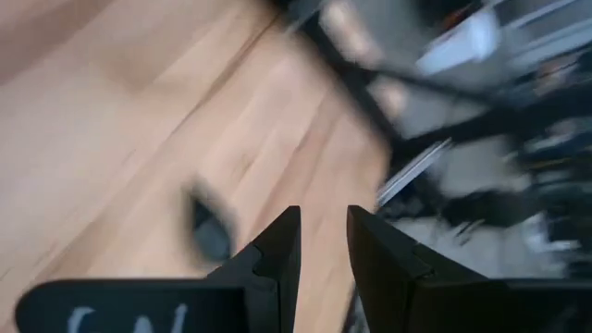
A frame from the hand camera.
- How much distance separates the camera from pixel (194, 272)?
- Approx. 293 mm.
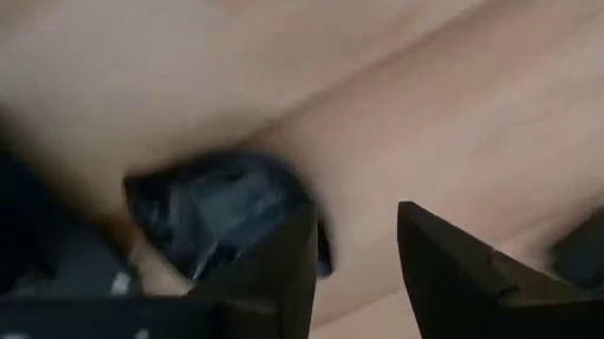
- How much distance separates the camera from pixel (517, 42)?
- Approx. 180 mm.
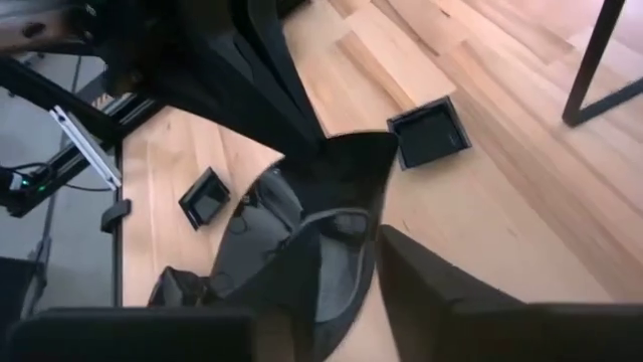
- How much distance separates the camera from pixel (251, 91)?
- Approx. 114 mm.
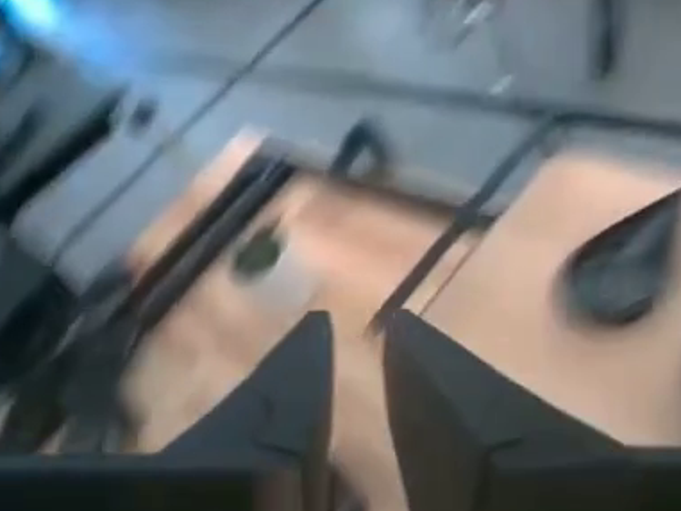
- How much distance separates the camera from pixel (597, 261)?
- Approx. 341 mm.
